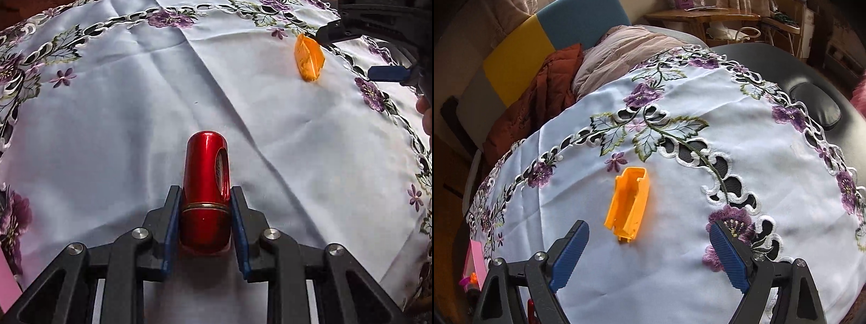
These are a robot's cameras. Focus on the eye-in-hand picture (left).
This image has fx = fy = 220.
The width across the red cylinder at (206, 191) works out to 2.5cm.
The camera is separated from the red cylinder at (206, 191) by 10.4cm.
